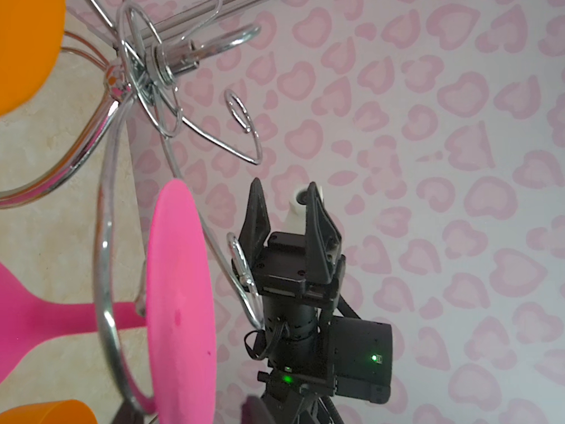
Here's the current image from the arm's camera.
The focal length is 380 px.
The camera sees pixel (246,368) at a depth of 76 centimeters.
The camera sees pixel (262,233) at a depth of 39 centimeters.
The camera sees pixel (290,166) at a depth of 77 centimeters.
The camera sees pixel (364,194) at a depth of 75 centimeters.
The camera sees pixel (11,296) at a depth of 11 centimeters.
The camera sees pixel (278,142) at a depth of 77 centimeters.
